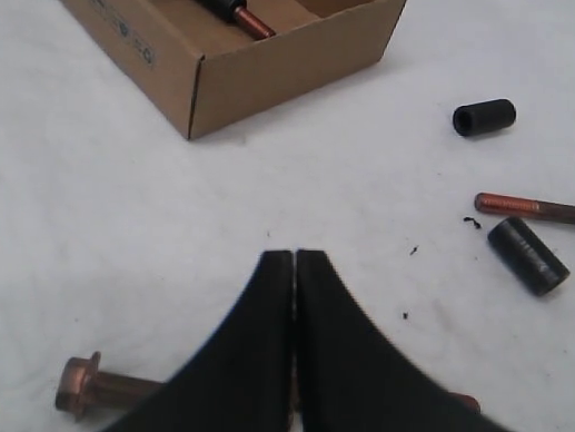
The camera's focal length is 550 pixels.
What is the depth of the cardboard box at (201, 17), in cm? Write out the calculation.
Real span ≈ 18.0 cm
Endpoints: (77, 17), (397, 17)
Span in the image = 397 - 77 = 320 px
Depth = focal length × real span / span in the image = 550 × 18.0 / 320 = 30.9 cm
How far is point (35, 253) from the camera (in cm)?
20.4
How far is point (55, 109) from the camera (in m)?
0.256
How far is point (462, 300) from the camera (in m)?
0.234
